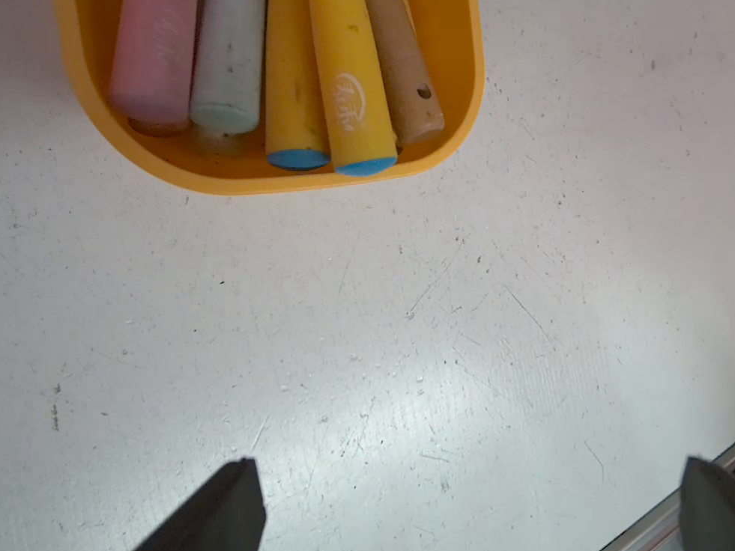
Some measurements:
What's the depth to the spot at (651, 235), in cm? Maybe 36.3 cm.
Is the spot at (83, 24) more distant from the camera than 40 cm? No
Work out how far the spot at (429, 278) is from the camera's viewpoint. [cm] Somewhere near 30.1 cm.
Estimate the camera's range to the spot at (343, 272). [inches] Looks like 11.2 in.
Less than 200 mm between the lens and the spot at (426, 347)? No
